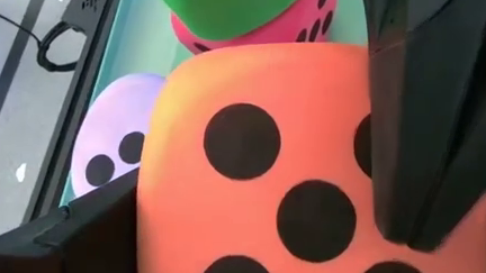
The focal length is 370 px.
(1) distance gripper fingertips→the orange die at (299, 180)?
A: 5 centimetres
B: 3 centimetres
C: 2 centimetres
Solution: B
